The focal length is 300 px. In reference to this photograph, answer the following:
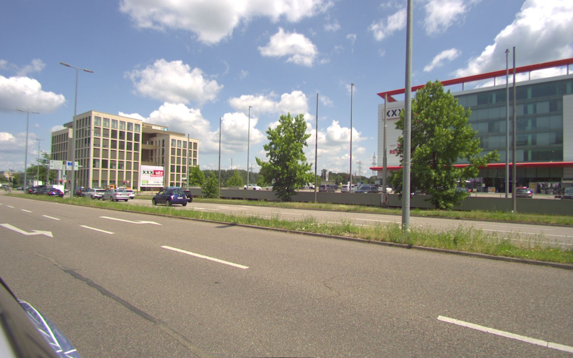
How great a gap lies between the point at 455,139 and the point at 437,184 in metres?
3.77

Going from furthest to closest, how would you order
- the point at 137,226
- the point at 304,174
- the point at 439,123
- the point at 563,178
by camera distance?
1. the point at 563,178
2. the point at 304,174
3. the point at 439,123
4. the point at 137,226

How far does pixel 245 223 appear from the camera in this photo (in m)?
10.7

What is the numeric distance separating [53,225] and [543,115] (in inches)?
3362

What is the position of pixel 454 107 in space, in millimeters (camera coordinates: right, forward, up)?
(14260, 24606, 5646)

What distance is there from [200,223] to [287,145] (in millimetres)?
21785

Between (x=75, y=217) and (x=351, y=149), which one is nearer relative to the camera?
(x=75, y=217)

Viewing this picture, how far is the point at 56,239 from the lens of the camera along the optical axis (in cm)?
831

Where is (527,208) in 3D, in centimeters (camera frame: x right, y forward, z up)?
(2047, 2482, -244)

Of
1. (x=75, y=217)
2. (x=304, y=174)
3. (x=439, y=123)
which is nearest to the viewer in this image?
(x=75, y=217)

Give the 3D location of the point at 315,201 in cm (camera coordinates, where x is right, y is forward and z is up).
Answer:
(347, 3099, -242)

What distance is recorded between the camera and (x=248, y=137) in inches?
1837

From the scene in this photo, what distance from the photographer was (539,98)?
213ft

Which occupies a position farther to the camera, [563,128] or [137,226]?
[563,128]

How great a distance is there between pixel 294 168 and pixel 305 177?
1841 millimetres

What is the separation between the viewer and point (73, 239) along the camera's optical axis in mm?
8180

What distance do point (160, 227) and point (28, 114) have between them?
47.5 m

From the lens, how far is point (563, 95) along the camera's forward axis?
6249cm

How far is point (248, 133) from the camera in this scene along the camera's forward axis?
153 ft

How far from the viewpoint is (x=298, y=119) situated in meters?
34.9

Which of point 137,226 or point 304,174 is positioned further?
point 304,174

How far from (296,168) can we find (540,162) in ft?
207

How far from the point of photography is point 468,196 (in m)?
24.3
